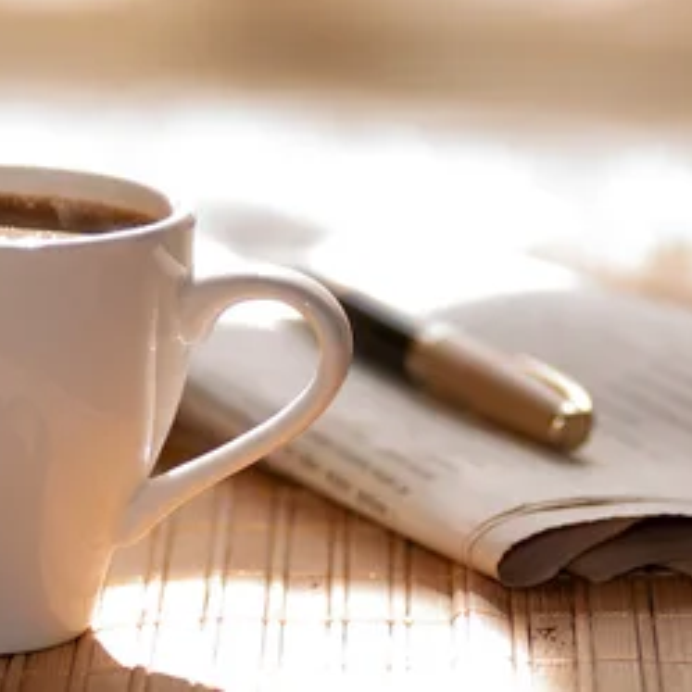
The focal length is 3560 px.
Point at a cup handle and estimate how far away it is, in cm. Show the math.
Location: (273, 426)
Opposite edges: (126, 543), (312, 282)
Span in the image = √((312 - 126)² + (543 - 282)²) = 320 px
Actual span ≈ 4.8 cm
Distance from the camera = focal length · actual span / span in the image = 3560 · 4.8 / 320 = 53.4 cm
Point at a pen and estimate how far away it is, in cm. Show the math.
Location: (468, 371)
Opposite edges: (312, 276), (590, 432)
Span in the image = √((590 - 312)² + (432 - 276)²) = 319 px
Actual span ≈ 5.4 cm
Distance from the camera = focal length · actual span / span in the image = 3560 · 5.4 / 319 = 60.3 cm
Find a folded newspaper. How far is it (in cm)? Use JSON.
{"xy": [657, 434], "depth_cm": 59.7}
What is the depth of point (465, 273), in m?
0.677
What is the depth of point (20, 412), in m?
0.512
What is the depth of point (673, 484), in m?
0.570
